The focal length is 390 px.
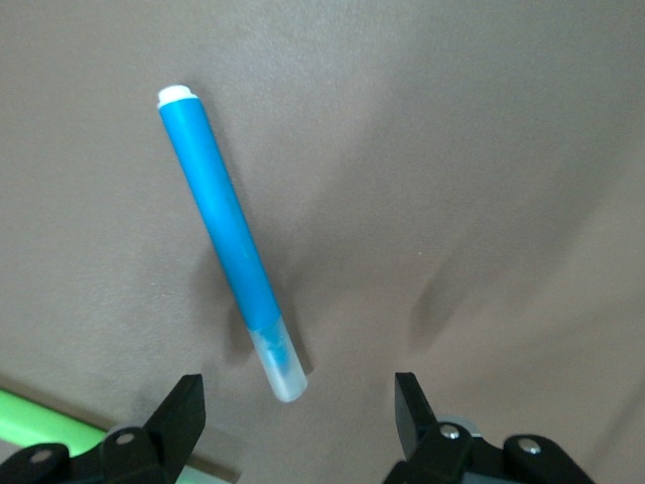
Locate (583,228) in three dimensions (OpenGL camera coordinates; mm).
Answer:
(115, 7, -173)

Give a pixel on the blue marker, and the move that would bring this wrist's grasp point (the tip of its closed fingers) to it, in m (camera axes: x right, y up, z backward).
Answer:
(227,238), offset (-0.027, 0.062, 0.013)

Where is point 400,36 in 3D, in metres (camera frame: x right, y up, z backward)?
(0.030, 0.081, -0.152)

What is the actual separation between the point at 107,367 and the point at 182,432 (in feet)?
0.206

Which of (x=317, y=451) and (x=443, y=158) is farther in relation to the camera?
(x=317, y=451)

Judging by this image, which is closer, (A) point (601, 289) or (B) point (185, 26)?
(B) point (185, 26)

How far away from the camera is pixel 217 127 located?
0.506 ft

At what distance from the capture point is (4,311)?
0.162 meters

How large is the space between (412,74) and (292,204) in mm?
71

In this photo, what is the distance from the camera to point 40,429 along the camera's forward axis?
16.1 centimetres

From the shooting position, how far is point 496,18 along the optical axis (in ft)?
0.503

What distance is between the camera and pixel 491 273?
0.174 metres

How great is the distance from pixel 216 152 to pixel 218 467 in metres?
0.145

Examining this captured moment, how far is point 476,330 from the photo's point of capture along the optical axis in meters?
0.179

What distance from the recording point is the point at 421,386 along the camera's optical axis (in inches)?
7.17

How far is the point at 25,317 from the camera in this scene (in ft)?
0.536

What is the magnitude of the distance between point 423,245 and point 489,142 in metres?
0.051
